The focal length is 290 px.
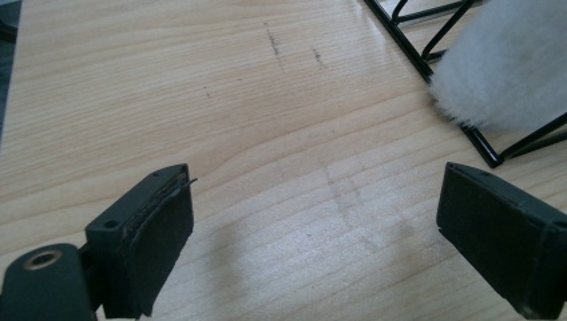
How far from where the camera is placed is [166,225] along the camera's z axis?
77 mm

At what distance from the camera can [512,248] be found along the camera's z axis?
67 mm

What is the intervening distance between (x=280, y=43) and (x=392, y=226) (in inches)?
4.65

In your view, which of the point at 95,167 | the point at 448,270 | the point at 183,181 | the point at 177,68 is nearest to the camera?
the point at 183,181

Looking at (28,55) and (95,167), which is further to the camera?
(28,55)

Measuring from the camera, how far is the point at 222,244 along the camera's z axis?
12.2 centimetres

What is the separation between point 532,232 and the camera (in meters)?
0.06

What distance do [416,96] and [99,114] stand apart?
167mm

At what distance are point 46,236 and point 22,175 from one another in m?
0.04

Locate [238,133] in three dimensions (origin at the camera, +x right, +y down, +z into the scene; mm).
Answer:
(-23, -14, 145)

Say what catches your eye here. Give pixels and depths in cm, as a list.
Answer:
- rack [429, 46]: 15.4 cm
- hat [512, 63]: 11.0 cm

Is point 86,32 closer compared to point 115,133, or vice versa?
point 115,133

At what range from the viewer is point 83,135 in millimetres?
149

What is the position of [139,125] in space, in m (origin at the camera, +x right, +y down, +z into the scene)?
(-0.075, -0.019, 0.150)

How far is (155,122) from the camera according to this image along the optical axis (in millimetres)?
150

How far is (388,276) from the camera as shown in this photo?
0.11m

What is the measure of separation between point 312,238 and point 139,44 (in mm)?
154

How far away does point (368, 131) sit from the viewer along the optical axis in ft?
0.46
